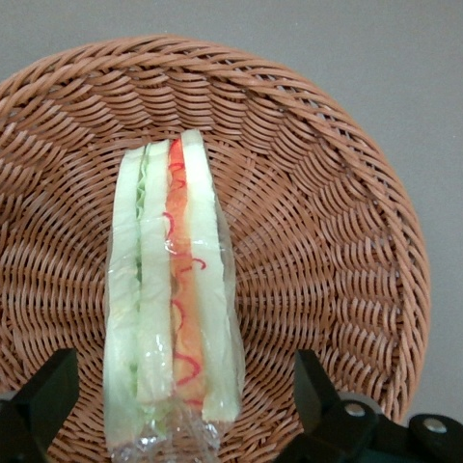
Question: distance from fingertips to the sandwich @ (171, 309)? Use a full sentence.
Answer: From the end effector fingertips to the sandwich @ (171, 309) it is 3.3 centimetres.

